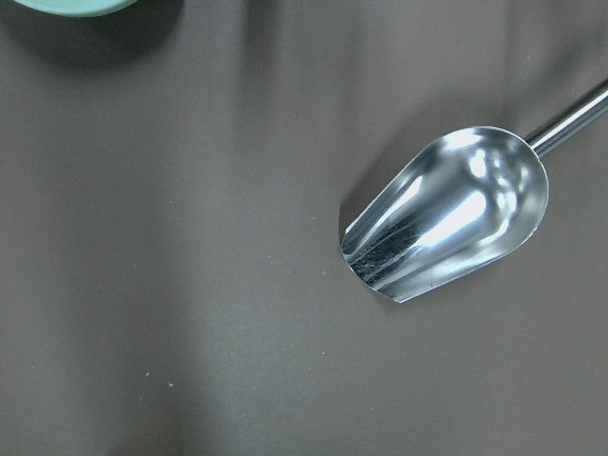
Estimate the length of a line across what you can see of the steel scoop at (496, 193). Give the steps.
Real size ≈ 9.1 cm
Endpoints: (464, 128), (521, 242)
Size in pixels = √((521 − 464)² + (242 − 128)²) = 127 px
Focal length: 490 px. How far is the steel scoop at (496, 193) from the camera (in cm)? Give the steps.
Distance from the camera = focal length × real size / size in pixels = 490 × 9.1 / 127 = 35.1 cm
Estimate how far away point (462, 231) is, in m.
0.359
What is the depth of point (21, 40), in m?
0.342
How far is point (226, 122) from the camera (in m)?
0.359
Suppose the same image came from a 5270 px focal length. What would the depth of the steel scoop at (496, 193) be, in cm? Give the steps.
Distance from the camera = focal length × real size / size in pixels = 5270 × 9.1 / 127 = 377.6 cm
